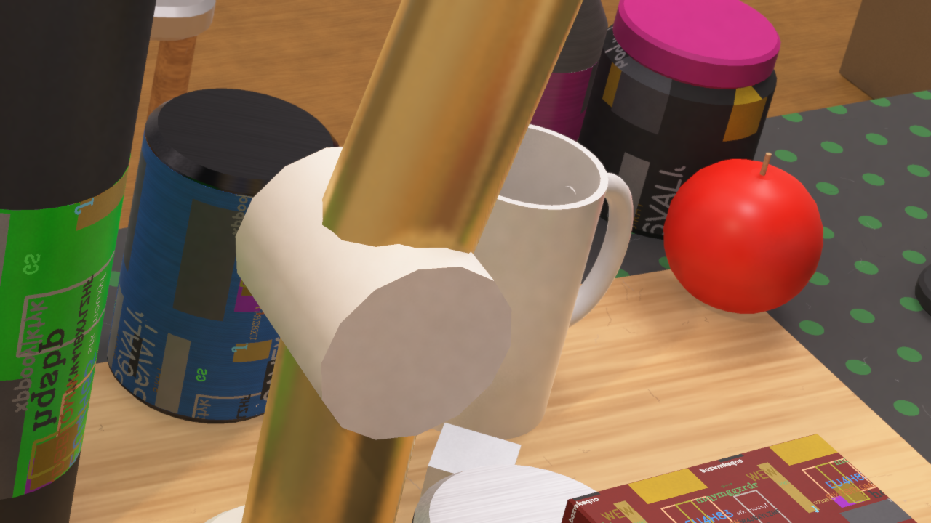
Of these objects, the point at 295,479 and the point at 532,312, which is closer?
the point at 295,479

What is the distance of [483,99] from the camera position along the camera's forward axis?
78.6 centimetres

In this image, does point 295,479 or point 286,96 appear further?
point 286,96

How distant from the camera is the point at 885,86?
10.612 feet

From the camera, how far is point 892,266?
1.239 meters

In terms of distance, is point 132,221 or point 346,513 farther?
point 132,221

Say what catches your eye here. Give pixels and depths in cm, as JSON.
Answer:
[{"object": "jar", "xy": [678, 96], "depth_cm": 117.1}]

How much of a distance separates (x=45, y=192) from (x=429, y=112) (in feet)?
0.420

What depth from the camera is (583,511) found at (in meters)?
0.737

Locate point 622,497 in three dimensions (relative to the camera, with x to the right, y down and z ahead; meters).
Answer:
(0.044, 0.066, 0.746)

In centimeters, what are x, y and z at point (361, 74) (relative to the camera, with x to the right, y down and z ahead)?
(-11.9, -21.3, 303.6)

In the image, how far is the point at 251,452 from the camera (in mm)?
1010

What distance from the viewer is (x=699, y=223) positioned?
113.8 cm

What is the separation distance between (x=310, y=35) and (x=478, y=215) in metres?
2.298

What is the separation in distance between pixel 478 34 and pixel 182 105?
247mm

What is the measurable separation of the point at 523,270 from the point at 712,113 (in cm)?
20.1

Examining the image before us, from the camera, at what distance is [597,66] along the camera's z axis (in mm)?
1167

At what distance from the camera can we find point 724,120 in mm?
1179
